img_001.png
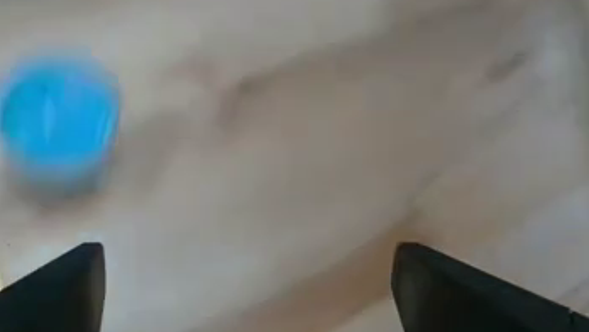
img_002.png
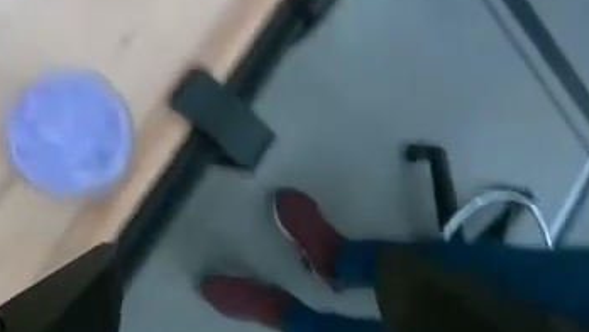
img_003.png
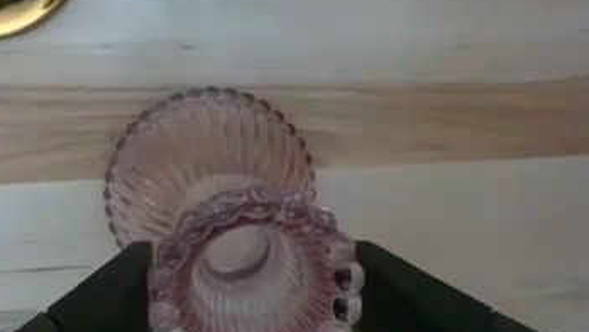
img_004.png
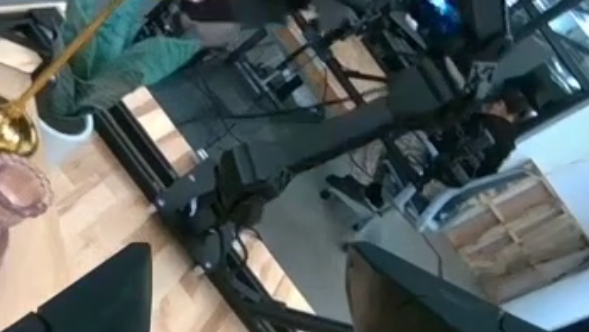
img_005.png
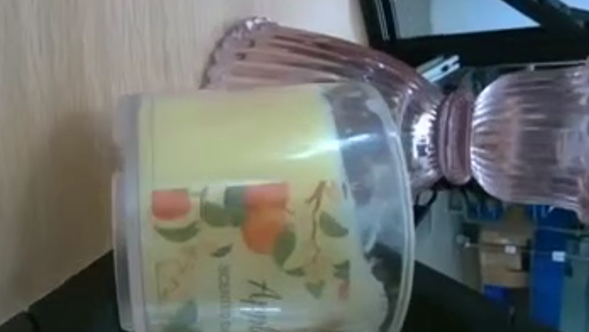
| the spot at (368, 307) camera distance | 8.2 cm |
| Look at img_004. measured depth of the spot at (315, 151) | 72.8 cm |
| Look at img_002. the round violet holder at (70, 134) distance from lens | 20.9 cm |
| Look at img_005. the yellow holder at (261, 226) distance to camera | 7.6 cm |
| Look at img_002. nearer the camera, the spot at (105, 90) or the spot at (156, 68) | the spot at (105, 90) |
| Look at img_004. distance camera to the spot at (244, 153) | 74.6 cm |
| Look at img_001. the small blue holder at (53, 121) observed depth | 20.6 cm |
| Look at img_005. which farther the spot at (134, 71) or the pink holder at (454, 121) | the pink holder at (454, 121) |
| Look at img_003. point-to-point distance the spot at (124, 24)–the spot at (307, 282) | 11.0 cm |
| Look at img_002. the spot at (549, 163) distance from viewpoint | 165.7 cm |
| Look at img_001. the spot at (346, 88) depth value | 31.5 cm |
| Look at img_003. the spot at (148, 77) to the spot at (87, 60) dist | 2.0 cm |
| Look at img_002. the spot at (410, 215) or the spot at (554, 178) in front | the spot at (410, 215) |
